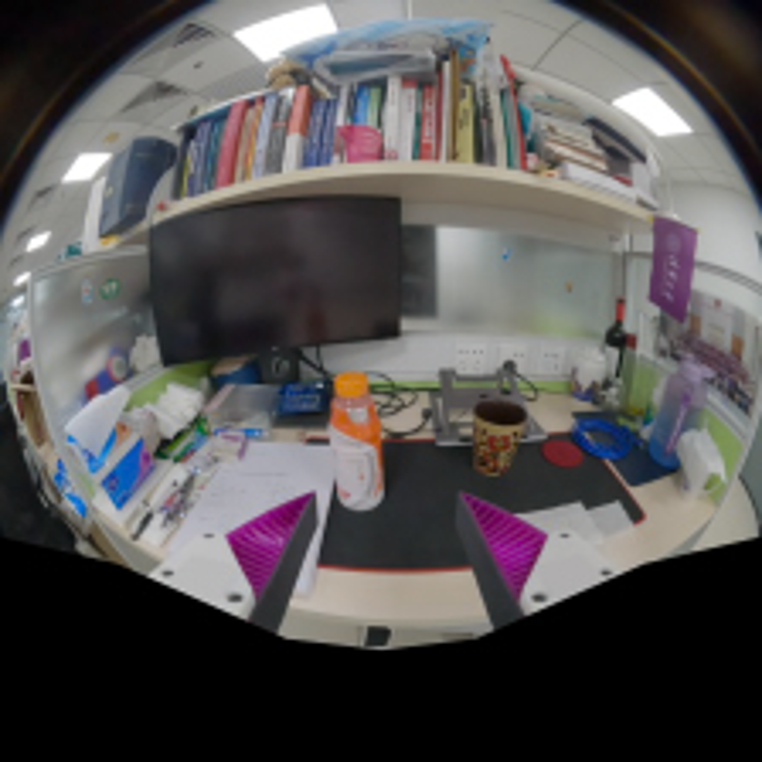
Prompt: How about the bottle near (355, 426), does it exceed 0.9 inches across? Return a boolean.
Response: true

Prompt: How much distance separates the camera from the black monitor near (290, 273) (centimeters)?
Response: ~55.2 centimeters

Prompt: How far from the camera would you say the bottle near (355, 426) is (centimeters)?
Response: ~33.9 centimeters

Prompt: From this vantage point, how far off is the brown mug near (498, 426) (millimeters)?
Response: ~397 millimeters

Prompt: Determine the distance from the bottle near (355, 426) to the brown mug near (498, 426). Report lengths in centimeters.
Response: ~20.4 centimeters

